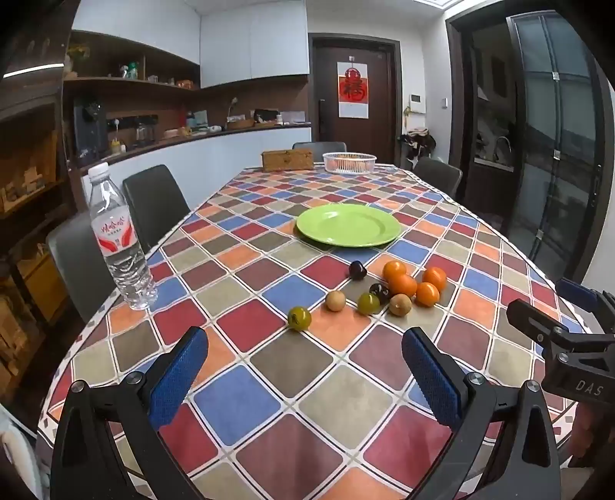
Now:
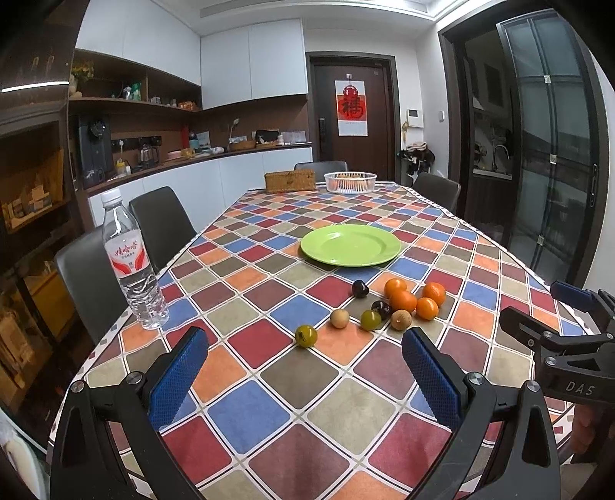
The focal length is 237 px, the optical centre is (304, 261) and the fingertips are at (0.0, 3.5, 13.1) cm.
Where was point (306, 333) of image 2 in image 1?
[300, 315]
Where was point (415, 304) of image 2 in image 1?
[415, 289]
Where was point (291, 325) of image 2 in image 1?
[284, 306]
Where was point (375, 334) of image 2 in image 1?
[372, 318]
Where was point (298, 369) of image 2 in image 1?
[291, 354]
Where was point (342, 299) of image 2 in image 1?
[338, 281]
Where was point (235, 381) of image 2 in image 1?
[223, 366]
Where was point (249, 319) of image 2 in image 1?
[240, 300]
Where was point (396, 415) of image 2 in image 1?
[393, 408]
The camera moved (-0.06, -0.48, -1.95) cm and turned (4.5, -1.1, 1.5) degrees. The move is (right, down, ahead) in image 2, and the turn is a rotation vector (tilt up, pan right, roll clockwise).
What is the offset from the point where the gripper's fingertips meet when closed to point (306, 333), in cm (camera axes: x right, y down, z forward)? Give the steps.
Match in image 1: (300, 315)
Lens distortion: small
Corrected for the turn = (300, 315) rotated by (-4.5, 1.1, -1.5) degrees = (306, 335)
Parallax in y = 335 - 333 = 2 px, too small to triangulate
Estimated depth: about 27.8 cm
Right of the camera: about 0.2 cm
Down from the camera: about 8.7 cm
From the fingertips = (right, down, depth) - fingertips = (0.2, 8.7, 27.8) - (0.0, 3.5, 13.1) = (0.2, 5.2, 14.7) cm
Between the fingers? no
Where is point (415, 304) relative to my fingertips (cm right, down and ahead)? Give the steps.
Match in image 1: (415, 289)
Lens distortion: small
Corrected for the turn = (415, 289) rotated by (-4.5, 1.1, -1.5) degrees = (423, 305)
Parallax in x = 423 - 415 = 8 px, too small to triangulate
Estimated depth: about 30.5 cm
Right of the camera: about 15.7 cm
Down from the camera: about 6.1 cm
From the fingertips = (right, down, depth) - fingertips = (15.7, 6.1, 30.5) - (0.0, 3.5, 13.1) = (15.7, 2.6, 17.4) cm
Between the fingers? no
